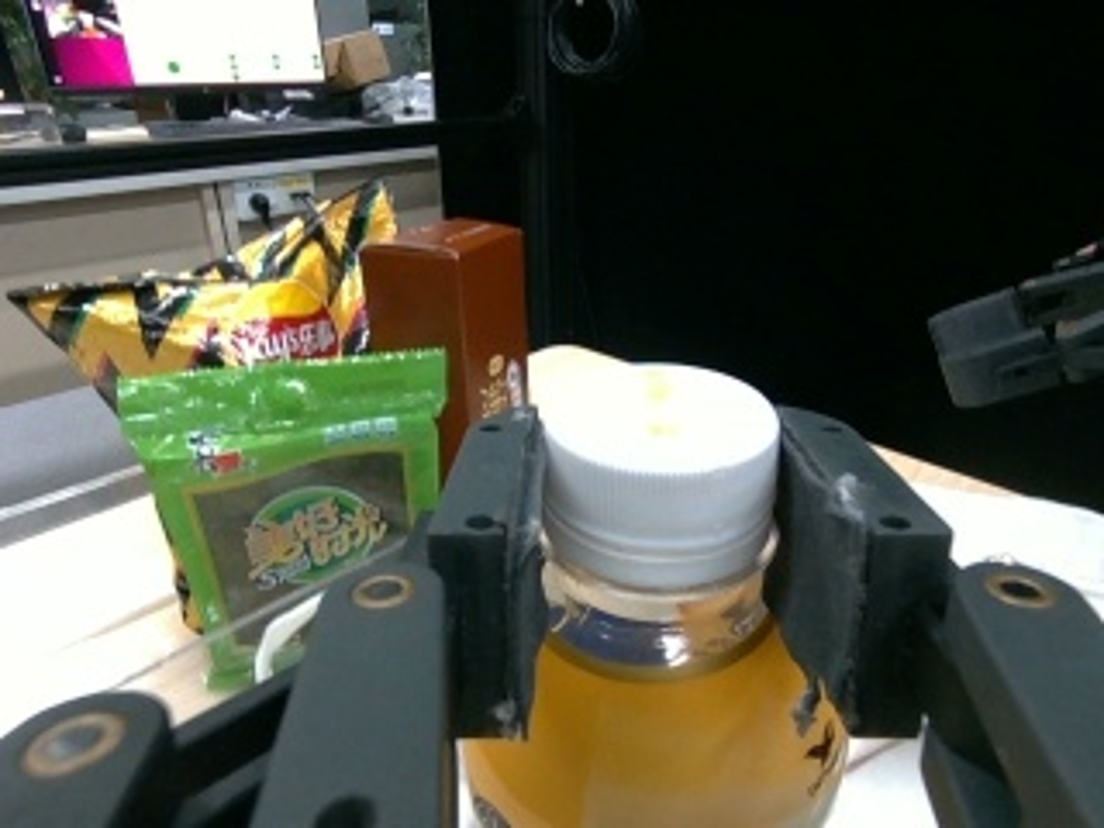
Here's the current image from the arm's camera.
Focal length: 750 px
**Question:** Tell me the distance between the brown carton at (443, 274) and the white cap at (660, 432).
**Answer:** 0.231 m

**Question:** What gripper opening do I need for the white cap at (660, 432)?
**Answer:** 0.027 m

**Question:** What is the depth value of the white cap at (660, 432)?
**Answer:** 0.089 m

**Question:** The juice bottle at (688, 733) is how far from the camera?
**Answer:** 0.084 m

